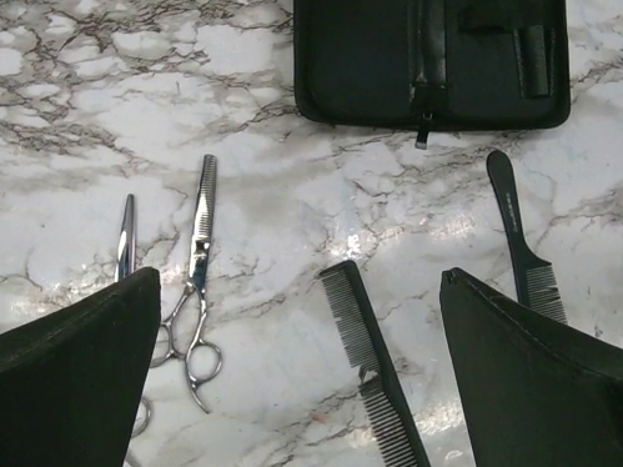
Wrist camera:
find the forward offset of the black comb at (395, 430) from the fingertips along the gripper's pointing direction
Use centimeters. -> Estimated 1.9 cm.
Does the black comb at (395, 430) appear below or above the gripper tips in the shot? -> In the shot, the black comb at (395, 430) is below the gripper tips.
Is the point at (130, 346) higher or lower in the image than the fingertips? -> The point at (130, 346) is lower in the image.
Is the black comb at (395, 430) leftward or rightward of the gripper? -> Right for the black comb at (395, 430).
